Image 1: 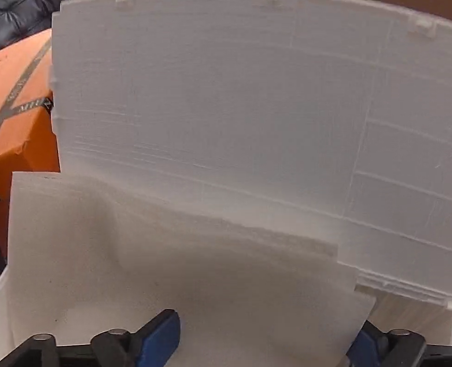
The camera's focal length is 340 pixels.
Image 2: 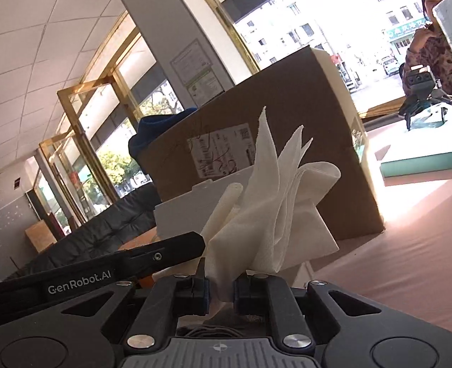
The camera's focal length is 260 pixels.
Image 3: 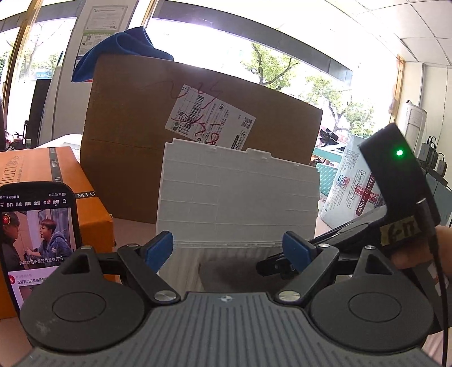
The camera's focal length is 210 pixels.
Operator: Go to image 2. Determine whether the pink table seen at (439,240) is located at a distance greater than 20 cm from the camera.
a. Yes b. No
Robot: a
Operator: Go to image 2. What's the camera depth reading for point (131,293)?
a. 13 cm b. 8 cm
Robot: b
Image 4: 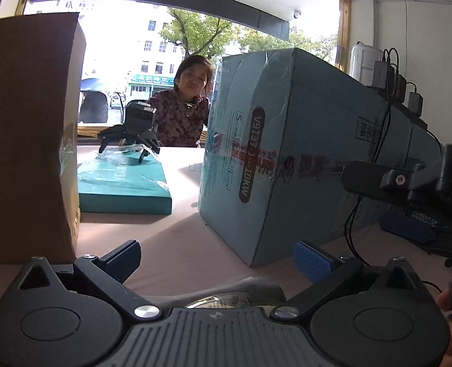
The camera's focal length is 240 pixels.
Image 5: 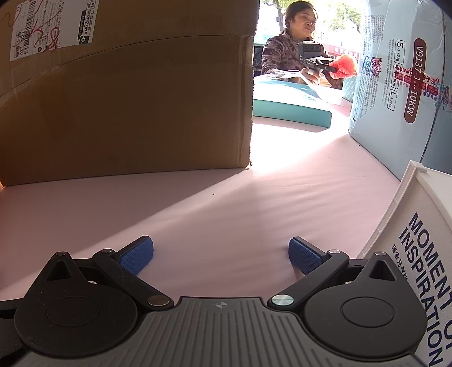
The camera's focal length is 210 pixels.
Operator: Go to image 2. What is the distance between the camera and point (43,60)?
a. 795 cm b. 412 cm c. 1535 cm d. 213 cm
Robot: d
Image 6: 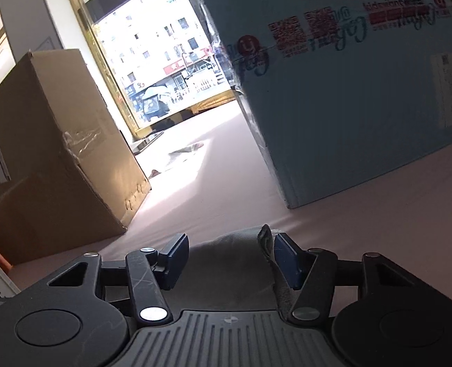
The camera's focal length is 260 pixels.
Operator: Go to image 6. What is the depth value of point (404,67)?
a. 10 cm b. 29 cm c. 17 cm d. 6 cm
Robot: c
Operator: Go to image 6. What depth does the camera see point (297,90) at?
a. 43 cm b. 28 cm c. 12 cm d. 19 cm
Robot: d
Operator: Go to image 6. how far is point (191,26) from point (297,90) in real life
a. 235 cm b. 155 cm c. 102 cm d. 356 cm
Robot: d
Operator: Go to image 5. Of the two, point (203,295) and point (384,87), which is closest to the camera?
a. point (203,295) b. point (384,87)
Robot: a
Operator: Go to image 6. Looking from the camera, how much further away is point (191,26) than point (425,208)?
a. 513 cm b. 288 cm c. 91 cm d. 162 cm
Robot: b
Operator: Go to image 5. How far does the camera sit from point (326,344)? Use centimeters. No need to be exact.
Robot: 4 cm
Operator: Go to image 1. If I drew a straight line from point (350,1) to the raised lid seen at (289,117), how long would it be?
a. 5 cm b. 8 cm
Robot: a
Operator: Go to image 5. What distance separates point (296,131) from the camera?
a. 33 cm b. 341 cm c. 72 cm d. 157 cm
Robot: a
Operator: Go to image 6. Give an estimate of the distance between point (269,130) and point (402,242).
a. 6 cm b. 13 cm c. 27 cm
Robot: b
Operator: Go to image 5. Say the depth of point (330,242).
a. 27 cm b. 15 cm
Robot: b
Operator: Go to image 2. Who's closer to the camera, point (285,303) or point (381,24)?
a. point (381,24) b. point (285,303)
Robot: b
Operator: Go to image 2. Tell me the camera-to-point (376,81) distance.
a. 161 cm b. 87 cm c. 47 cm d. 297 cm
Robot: d
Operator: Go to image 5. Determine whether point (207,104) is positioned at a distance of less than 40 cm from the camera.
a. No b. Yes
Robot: b
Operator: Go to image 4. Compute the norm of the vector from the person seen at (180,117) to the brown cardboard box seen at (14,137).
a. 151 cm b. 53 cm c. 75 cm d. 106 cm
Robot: d
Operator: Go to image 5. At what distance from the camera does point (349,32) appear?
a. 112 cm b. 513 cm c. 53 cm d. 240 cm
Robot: d
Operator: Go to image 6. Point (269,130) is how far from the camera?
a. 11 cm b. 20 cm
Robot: b
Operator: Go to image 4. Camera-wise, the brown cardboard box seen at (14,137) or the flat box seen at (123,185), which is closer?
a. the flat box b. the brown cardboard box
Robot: b
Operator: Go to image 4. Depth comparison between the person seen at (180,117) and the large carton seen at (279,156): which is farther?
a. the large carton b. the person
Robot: b
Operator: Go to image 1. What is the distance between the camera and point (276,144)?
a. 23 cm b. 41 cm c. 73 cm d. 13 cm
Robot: d
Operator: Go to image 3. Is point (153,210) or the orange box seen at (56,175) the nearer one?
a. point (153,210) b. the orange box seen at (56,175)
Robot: b
